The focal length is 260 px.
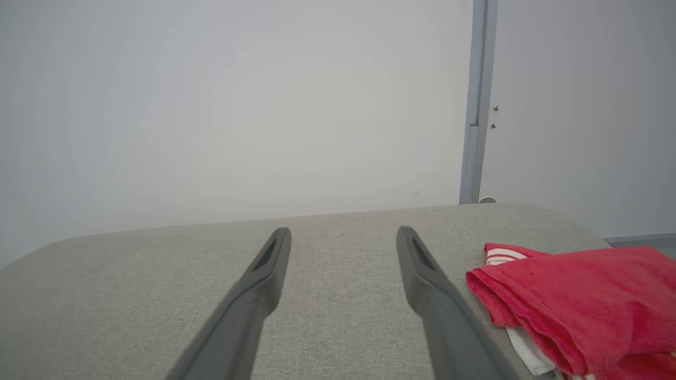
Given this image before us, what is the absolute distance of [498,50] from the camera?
54.4 cm

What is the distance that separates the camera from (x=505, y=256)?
28.6cm

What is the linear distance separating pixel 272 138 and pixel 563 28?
2.193ft

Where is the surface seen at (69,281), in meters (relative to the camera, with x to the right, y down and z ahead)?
(-0.414, 0.142, 0.383)

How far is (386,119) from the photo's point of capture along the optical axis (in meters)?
0.56

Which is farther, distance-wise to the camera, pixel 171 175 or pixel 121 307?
pixel 171 175

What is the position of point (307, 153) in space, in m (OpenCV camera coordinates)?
(-0.069, -0.083, 0.602)

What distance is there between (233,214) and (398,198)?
42.8cm

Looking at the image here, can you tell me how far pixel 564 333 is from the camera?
0.18 m

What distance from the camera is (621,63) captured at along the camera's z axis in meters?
0.55

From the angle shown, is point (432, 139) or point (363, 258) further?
point (432, 139)

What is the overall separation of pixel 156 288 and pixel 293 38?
1.552ft

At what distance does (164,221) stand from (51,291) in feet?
1.11

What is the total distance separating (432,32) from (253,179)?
494 millimetres

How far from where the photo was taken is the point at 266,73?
52.5 cm

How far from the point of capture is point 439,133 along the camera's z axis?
0.57m

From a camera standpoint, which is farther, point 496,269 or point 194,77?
point 194,77

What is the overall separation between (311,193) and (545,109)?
593 millimetres

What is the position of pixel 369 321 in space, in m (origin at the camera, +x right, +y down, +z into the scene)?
(0.031, 0.128, 0.251)

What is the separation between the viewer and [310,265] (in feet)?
1.09

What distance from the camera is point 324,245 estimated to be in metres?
0.37
